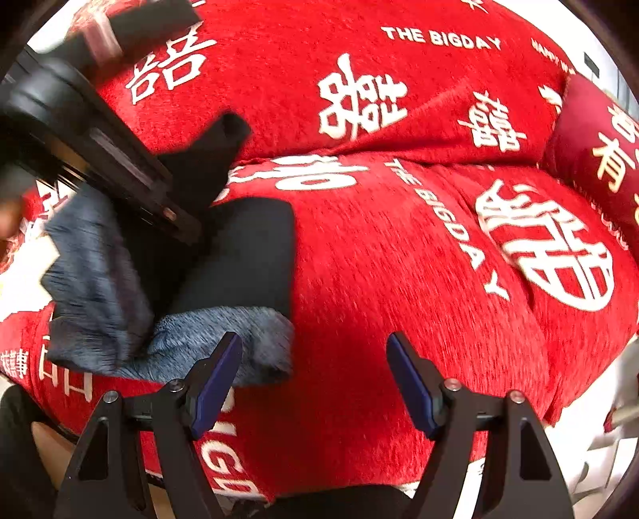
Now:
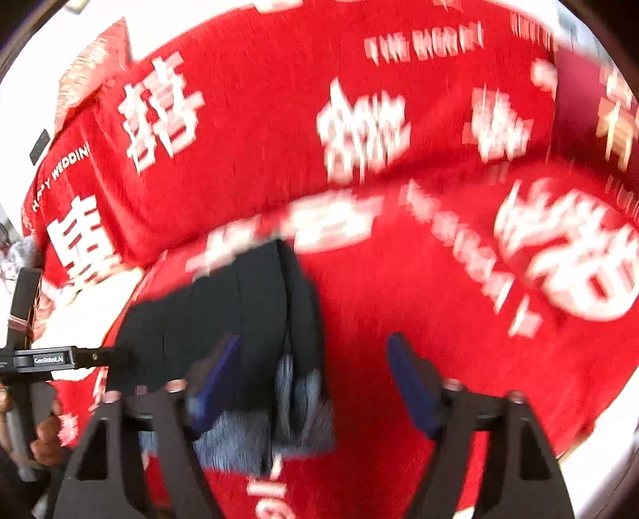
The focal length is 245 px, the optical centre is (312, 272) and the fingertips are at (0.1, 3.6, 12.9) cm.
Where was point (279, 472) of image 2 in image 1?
[230, 406]
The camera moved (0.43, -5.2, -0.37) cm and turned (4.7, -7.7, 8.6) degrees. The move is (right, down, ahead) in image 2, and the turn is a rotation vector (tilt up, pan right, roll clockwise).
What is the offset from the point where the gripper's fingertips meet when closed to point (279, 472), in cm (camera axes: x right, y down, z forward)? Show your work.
Match in image 1: (230, 406)
Lens distortion: too large to triangulate
Depth by eye ~ 16.1 cm
Right of the camera ~ -2.8 cm
Down from the camera ~ 17.6 cm
Offset = (right, down, depth) - fingertips = (-2.8, 17.6, 16.1) - (0.1, 3.6, 12.9) = (-2.9, 14.0, 3.2) cm
Is that point where the fingertips would close? no
